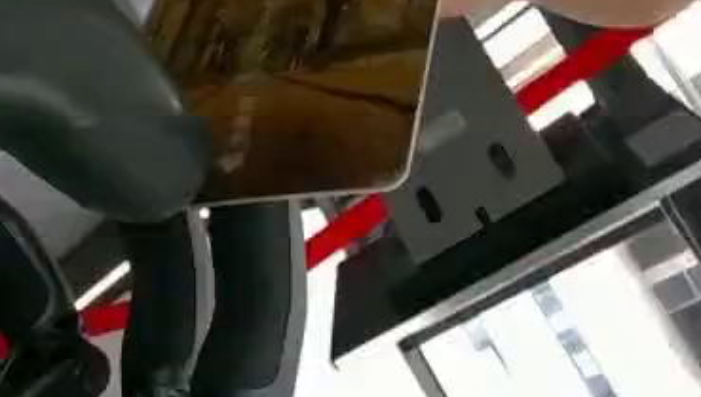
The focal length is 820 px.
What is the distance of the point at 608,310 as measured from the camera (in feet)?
13.070

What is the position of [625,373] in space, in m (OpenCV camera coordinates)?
(1.237, 0.813, 3.974)

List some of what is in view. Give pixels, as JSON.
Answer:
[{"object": "card", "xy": [308, 18]}]

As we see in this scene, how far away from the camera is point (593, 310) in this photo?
4.013 meters

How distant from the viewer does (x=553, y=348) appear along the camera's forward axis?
4.108 meters

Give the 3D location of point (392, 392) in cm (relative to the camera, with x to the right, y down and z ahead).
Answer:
(18.3, 89.7, 381.8)

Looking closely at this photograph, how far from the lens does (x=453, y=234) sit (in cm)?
106.3

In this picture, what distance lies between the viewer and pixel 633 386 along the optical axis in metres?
3.965

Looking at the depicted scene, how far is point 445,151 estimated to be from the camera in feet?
3.566

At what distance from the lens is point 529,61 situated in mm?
3721

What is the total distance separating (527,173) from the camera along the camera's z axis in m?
1.046
